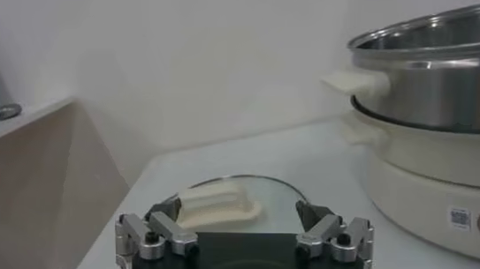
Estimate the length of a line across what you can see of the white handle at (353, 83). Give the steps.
True size ≈ 7.1 cm
Opposite edges: (323, 83), (389, 83)
Size in pixels = 389 - 323 = 66 px
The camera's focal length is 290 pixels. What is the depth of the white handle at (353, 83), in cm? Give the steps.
Depth = focal length * true size / size in pixels = 290 * 7.1 / 66 = 31.2 cm
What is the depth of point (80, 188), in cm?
84.1
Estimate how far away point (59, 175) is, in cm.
83.2
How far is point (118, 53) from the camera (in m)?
0.689
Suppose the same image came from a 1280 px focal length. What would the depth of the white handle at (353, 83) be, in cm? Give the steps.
Depth = focal length * true size / size in pixels = 1280 * 7.1 / 66 = 137.7 cm
